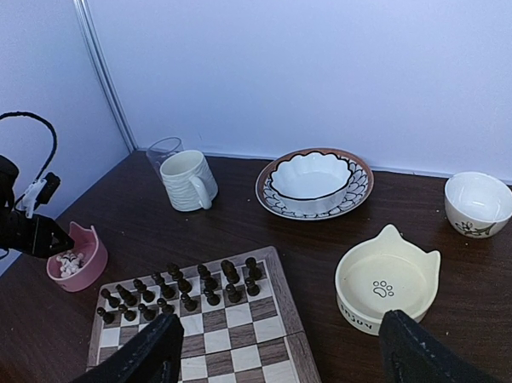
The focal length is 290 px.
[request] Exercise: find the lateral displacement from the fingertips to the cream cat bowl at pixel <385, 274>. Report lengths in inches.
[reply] right by 5.5 inches
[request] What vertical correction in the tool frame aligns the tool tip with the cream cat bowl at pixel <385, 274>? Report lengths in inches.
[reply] down by 6.7 inches
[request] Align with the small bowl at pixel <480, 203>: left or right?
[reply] right
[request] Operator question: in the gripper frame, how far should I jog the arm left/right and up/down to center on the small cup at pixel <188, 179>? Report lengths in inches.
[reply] left by 6.3 inches / down by 4.7 inches
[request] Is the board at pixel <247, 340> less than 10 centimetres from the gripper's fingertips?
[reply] no
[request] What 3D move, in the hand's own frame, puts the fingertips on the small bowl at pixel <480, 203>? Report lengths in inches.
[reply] right by 12.8 inches / down by 4.3 inches / forward by 10.8 inches
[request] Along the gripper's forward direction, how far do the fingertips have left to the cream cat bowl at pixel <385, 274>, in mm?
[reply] around 205 millimetres
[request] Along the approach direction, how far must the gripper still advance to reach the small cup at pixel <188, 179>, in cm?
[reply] around 39.5 centimetres
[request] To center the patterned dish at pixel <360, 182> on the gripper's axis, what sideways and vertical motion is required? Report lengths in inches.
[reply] right by 5.4 inches / down by 4.4 inches
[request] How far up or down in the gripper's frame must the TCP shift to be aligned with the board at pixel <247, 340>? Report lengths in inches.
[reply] down by 7.8 inches
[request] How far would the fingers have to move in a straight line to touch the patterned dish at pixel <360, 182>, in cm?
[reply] around 40.7 centimetres
